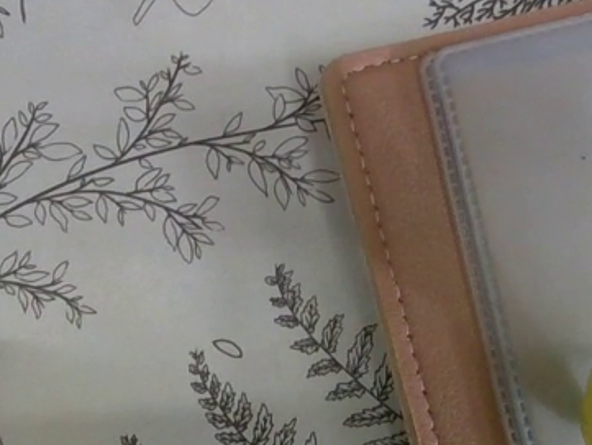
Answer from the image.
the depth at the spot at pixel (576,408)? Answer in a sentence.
I'd say 11.2 cm.
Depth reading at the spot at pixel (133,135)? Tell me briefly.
10.9 cm or so.
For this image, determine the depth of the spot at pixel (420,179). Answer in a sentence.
The spot at pixel (420,179) sits about 10.9 cm away.
